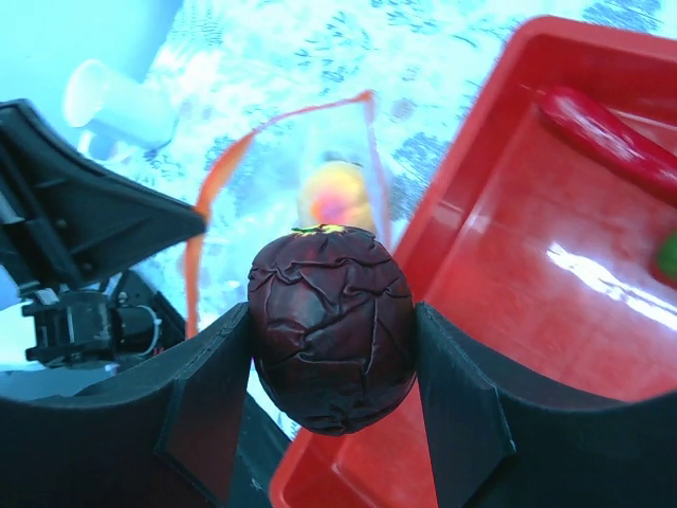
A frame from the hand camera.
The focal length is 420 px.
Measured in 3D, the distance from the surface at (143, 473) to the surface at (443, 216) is 0.295 meters.
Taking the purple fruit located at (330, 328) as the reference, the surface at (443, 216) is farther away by 0.208 meters.
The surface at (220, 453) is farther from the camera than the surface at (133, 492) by 0.040 meters.
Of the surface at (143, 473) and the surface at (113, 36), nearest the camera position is the surface at (143, 473).
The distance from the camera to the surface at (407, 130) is 0.411 meters.
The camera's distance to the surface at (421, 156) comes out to 0.401 meters.
